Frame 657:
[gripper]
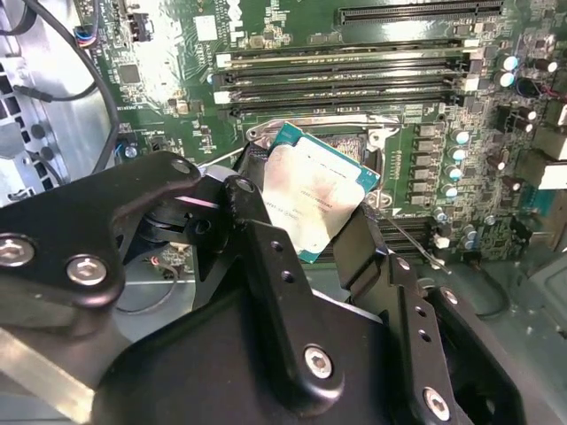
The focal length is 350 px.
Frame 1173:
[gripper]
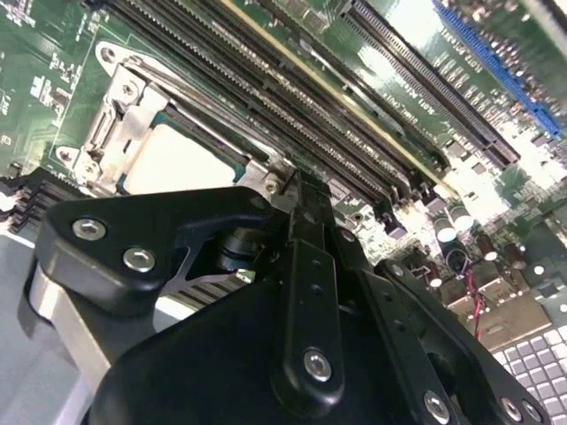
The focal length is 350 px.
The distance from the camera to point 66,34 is 13.0 centimeters.
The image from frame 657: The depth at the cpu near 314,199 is 14.9 centimeters.
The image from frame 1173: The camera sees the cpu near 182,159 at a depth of 15.1 centimeters.
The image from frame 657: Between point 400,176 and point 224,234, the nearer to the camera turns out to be point 224,234.
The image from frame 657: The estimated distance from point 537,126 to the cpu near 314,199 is 18.6 centimeters.
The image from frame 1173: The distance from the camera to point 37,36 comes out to 13.1 centimeters.
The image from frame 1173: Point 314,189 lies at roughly 15.3 centimeters from the camera.
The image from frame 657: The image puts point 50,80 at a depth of 23.8 centimeters.
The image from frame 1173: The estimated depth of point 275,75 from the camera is 13.1 centimeters.
